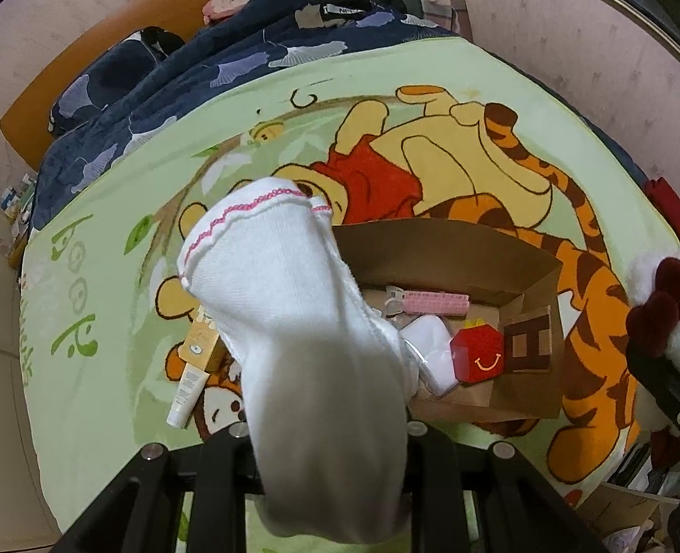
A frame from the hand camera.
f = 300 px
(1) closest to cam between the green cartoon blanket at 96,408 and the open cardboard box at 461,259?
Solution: The open cardboard box
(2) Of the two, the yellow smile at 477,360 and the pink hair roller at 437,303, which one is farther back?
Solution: The pink hair roller
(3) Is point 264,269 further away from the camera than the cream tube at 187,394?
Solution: Nope
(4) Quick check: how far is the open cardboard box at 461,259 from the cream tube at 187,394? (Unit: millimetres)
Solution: Approx. 387 mm
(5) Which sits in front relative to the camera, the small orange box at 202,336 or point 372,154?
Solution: The small orange box at 202,336
